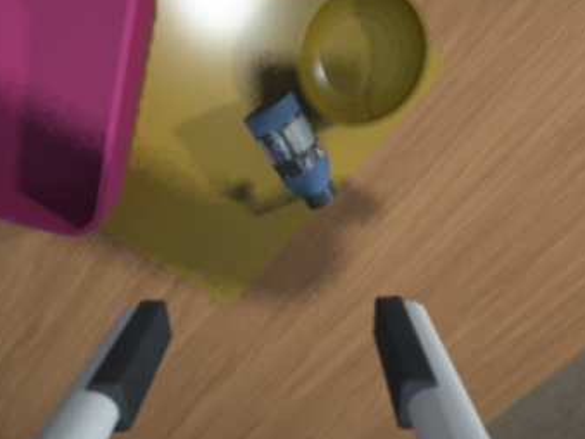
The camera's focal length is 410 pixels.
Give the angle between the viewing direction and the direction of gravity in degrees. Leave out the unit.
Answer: 25
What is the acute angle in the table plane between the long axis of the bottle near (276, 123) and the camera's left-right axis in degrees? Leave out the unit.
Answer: 60
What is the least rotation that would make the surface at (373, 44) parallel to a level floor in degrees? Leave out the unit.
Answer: 0
